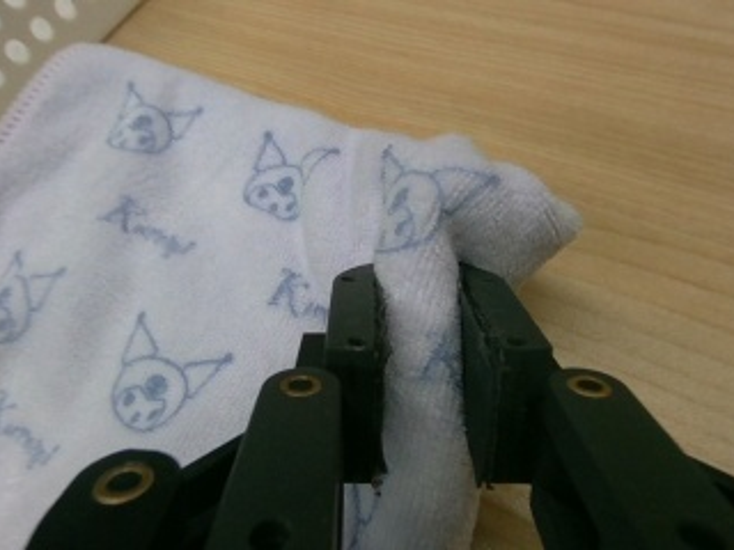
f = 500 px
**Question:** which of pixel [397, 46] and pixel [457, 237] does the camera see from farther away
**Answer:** pixel [397, 46]

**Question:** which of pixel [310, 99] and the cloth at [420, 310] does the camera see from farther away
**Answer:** pixel [310, 99]

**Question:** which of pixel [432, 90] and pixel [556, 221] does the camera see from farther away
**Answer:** pixel [432, 90]

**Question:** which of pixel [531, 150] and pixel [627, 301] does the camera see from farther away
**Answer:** pixel [531, 150]

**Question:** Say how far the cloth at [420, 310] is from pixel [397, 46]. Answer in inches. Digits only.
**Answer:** 5.4

